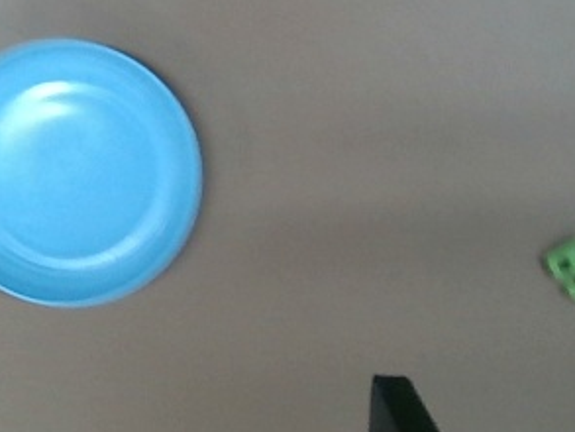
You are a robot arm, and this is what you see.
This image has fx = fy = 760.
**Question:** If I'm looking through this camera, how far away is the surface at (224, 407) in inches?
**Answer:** 24.8 in.

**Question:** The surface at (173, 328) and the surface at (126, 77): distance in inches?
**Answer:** 8.0 in.

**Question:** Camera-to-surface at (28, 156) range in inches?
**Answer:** 22.2 in.

